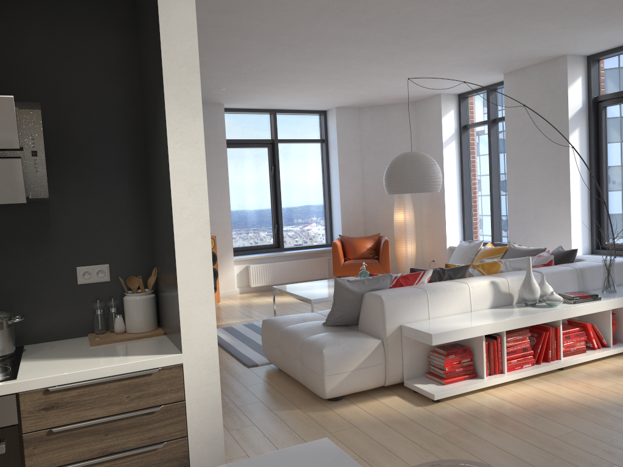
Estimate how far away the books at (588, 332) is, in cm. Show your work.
Opposite edges: (570, 319), (597, 349)
Actual size ≈ 34.2 cm
Size in pixels = √((597 - 570)² + (349 - 319)²) = 40 px
Focal length ≈ 540 px
Depth = focal length × actual size / size in pixels = 540 × 34.2 / 40 = 461.7 cm
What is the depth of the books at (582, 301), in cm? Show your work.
Opposite edges: (563, 301), (600, 300)
Actual size ≈ 31.1 cm
Size in pixels = √((600 - 563)² + (301 - 300)²) = 37 px
Depth = focal length × actual size / size in pixels = 540 × 31.1 / 37 = 453.9 cm
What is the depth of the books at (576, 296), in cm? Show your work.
Opposite edges: (559, 295), (598, 296)
Actual size ≈ 32.2 cm
Size in pixels = √((598 - 559)² + (296 - 295)²) = 39 px
Depth = focal length × actual size / size in pixels = 540 × 32.2 / 39 = 445.8 cm
